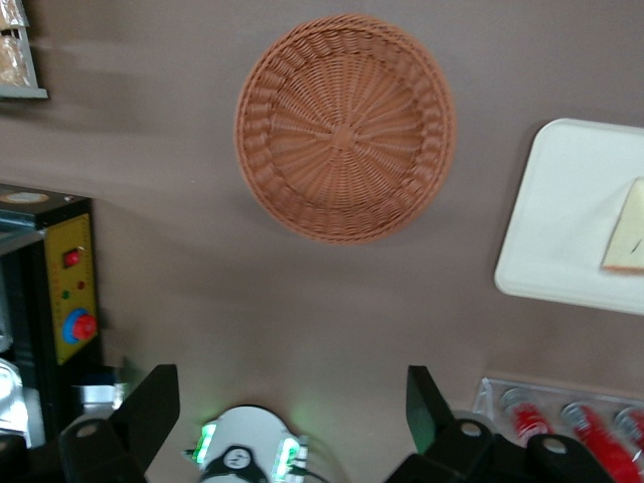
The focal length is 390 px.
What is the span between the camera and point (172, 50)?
0.553m

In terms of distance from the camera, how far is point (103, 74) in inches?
22.54

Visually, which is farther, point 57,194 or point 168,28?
point 57,194

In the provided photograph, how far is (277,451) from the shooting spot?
2.253ft

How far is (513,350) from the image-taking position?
657 mm

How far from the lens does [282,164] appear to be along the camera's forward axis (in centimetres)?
57.7

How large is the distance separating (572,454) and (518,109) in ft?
1.789

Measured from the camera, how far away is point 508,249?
59.8 cm

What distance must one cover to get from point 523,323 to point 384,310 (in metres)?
0.228

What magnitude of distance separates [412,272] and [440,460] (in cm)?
55.0

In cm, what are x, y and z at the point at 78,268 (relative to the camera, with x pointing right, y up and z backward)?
(-39.6, -3.4, -62.5)

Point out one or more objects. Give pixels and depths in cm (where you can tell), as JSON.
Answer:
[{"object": "basket", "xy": [345, 125], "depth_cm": 55.2}, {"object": "sandwich", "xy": [630, 242]}, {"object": "tray", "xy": [565, 222], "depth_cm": 57.8}]

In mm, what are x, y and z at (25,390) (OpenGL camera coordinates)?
(-480, -231, -624)

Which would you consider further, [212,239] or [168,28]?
[212,239]

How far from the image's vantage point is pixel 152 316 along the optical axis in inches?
27.66

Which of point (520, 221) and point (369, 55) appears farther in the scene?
point (520, 221)

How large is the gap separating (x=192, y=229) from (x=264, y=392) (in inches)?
13.16

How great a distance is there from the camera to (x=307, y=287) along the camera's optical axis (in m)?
0.655
